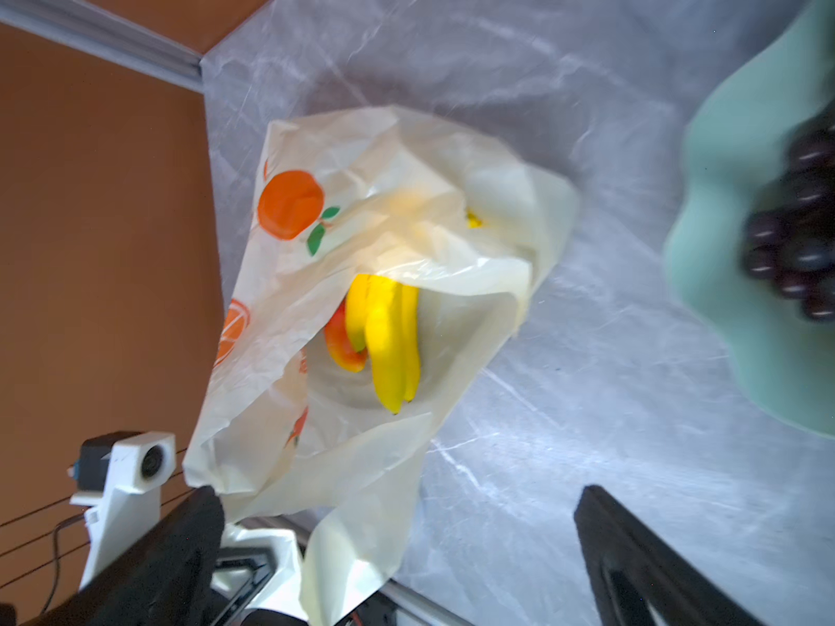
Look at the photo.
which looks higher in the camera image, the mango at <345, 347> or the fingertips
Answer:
The mango at <345, 347>.
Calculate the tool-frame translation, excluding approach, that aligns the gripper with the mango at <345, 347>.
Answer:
Left 6.8 cm, down 12.3 cm.
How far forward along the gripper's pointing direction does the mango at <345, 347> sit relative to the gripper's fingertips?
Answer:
26.5 cm.
